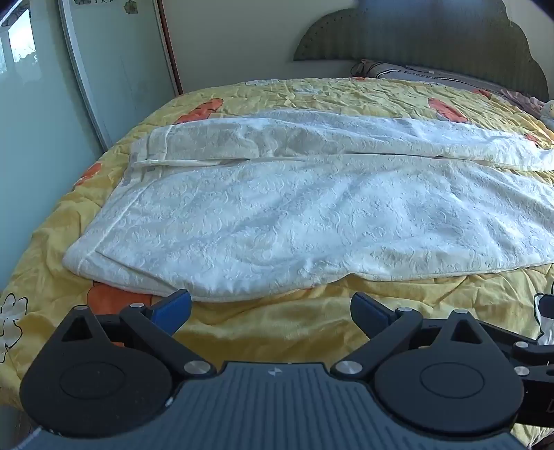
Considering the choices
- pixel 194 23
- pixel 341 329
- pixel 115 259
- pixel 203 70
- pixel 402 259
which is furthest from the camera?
pixel 203 70

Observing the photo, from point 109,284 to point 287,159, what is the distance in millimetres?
241

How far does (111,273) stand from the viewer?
0.201m

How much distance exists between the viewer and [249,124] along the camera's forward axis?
333mm

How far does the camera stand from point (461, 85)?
2.643 ft

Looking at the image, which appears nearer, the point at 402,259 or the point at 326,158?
the point at 402,259

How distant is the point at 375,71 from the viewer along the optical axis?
1013 mm

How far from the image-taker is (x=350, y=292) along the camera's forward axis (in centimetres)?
17.5

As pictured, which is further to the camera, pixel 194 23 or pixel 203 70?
pixel 203 70

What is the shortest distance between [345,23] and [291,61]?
406 millimetres

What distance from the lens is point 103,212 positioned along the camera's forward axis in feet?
0.922

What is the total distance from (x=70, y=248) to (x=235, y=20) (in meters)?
1.511

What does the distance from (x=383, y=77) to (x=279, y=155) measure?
988mm

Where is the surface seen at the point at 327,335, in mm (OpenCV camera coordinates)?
(34, 66, 154)

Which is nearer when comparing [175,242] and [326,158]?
[175,242]

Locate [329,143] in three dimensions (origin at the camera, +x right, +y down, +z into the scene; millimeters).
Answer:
(71, -113, 307)

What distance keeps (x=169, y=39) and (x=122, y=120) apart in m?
0.736

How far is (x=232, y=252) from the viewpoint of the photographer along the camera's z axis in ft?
0.681

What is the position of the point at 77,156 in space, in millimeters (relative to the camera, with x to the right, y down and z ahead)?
(-718, -276, 715)

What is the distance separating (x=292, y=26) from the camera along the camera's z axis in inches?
43.69

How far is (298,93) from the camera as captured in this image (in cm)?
57.8

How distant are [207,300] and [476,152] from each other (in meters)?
0.393

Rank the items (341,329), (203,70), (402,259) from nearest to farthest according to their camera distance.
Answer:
(341,329) → (402,259) → (203,70)
